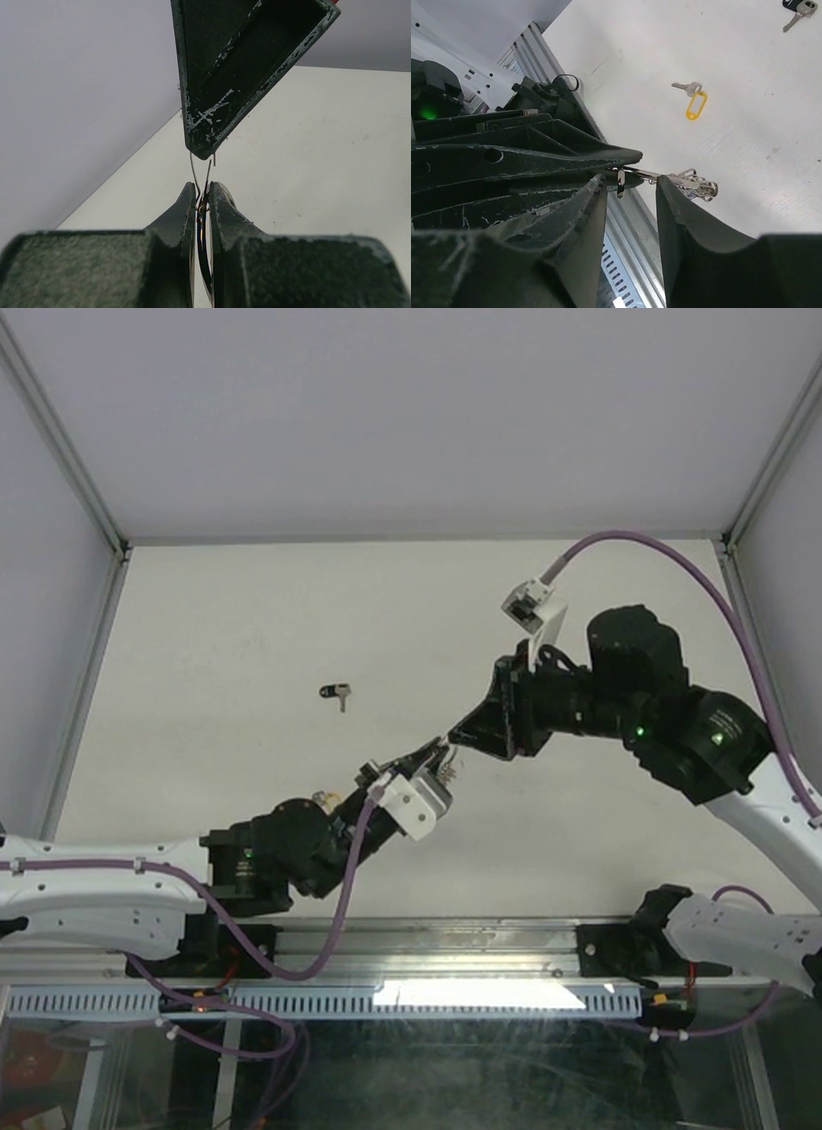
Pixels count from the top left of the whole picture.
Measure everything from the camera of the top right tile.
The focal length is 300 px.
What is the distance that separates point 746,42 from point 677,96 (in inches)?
5.25

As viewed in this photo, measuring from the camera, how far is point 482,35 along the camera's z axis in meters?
0.731

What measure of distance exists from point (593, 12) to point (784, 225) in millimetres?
547

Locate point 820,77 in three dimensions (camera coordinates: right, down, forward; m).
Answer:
(0.275, -0.104, 0.383)

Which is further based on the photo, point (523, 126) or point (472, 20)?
point (472, 20)

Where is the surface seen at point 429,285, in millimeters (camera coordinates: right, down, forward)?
(-19, 14, 32)

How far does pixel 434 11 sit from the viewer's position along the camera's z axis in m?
0.646

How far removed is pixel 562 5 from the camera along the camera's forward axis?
0.756 m

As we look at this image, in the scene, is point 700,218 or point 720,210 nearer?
point 700,218

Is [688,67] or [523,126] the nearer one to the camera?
[523,126]

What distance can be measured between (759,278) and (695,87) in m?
0.475

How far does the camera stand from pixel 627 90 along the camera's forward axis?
553 mm

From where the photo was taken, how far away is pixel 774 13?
0.432 m

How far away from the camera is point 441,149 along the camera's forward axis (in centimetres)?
15.0

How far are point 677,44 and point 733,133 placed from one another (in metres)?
0.192

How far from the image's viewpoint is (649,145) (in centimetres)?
50.6

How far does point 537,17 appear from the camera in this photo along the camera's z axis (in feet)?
2.476

